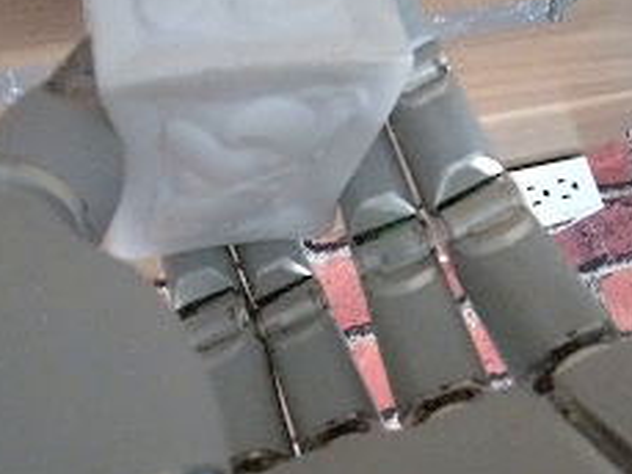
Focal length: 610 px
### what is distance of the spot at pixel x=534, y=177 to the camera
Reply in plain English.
Estimated at 51.0 cm.

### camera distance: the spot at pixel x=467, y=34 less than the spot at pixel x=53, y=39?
nope

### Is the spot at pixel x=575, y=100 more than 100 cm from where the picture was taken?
nope

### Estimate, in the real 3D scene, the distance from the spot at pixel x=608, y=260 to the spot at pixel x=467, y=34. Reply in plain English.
approx 40.5 cm

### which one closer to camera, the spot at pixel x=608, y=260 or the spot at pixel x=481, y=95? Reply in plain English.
The spot at pixel x=481, y=95 is closest.

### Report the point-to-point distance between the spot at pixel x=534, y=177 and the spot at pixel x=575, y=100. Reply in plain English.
Looks like 9.9 cm.

